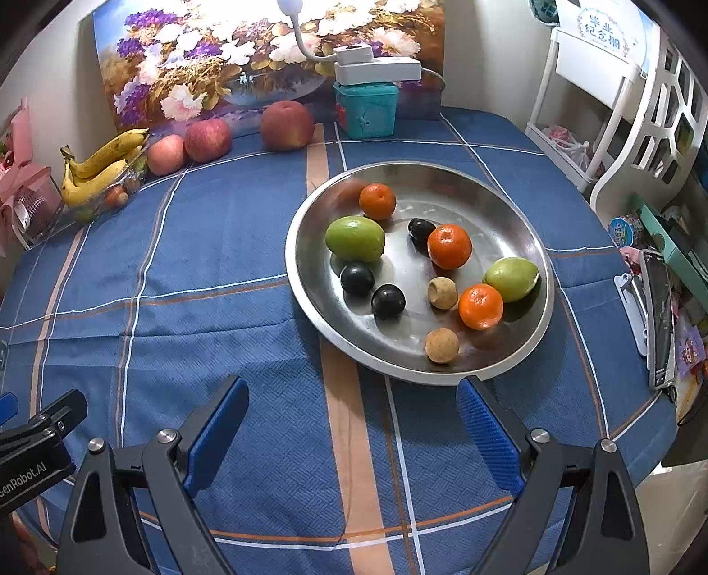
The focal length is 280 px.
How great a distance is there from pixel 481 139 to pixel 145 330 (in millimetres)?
533

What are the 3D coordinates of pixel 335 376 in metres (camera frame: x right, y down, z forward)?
(-0.013, 0.063, 0.189)

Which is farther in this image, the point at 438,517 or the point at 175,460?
the point at 438,517

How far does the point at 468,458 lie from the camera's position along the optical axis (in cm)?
15.4

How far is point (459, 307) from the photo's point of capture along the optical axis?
20.3 cm

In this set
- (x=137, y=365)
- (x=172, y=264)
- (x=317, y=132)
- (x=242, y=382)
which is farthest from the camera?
(x=317, y=132)

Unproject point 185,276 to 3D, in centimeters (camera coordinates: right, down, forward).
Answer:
(-16.6, -1.2, 23.7)

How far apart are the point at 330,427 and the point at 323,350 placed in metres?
0.057

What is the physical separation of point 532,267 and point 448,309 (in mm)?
85

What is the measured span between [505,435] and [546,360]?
17.1 centimetres

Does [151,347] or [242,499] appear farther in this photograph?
[151,347]

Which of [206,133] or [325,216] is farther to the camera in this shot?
[206,133]

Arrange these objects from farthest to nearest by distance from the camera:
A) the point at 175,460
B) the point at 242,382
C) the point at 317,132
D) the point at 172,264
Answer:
the point at 317,132
the point at 172,264
the point at 242,382
the point at 175,460

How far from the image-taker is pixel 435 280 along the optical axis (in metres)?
0.209

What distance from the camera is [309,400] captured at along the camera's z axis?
0.180 meters

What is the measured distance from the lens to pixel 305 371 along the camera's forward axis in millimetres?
190

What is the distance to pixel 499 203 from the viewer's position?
25.0 centimetres

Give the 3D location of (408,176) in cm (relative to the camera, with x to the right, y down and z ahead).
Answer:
(5.9, -12.0, 27.8)

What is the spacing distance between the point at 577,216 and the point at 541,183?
0.076m

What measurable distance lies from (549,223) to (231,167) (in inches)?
16.68

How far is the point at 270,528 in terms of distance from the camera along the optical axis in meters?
0.127

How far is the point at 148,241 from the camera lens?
0.266 metres

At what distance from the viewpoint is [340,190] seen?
0.261 metres
